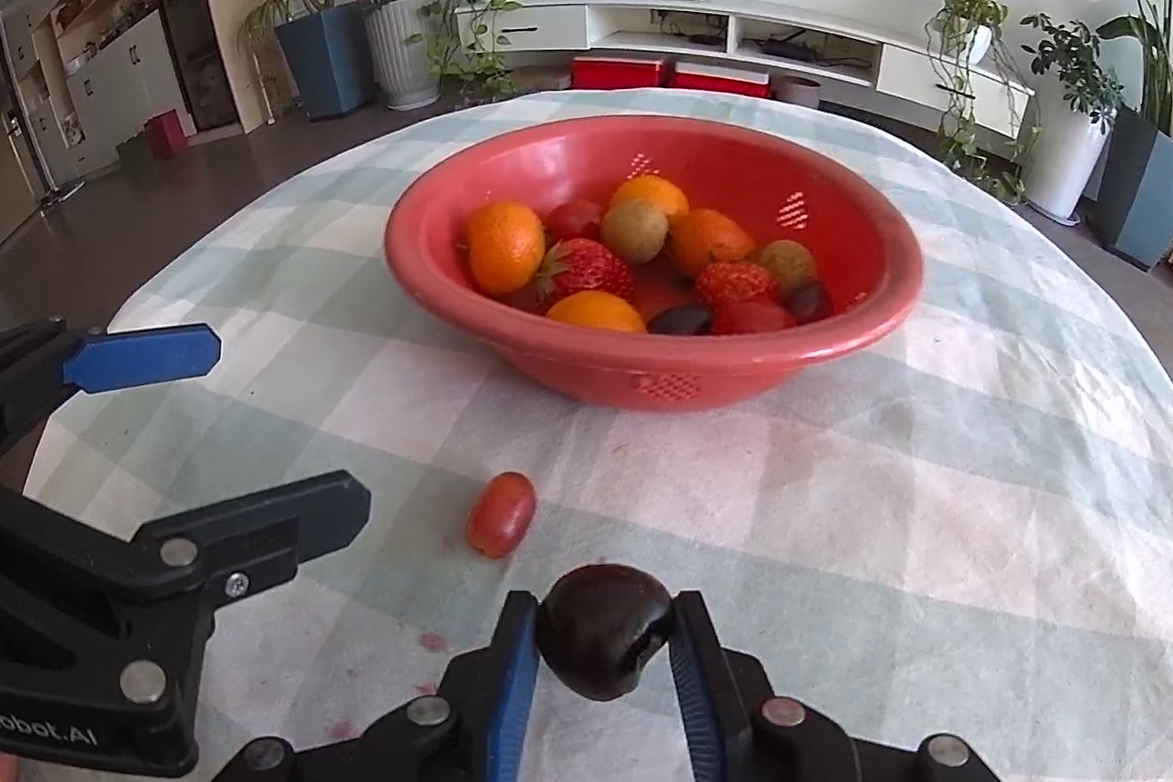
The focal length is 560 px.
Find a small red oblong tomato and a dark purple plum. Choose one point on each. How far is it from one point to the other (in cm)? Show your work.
Small red oblong tomato: at (500, 514), depth ≈ 15.7 cm
Dark purple plum: at (604, 641), depth ≈ 10.7 cm
Difference in the image plane ≈ 3.6 cm
Depth difference = 15.7 − 10.7 = 5.0 cm
Total distance = √(difference in the image plane² + depth difference²) = √(3.6² + 5.0²) = 6.2 cm
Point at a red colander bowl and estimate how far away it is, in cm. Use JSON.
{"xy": [872, 337], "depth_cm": 13.4}
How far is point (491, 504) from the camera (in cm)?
15.9
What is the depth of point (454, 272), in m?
0.19
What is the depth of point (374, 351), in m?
0.22
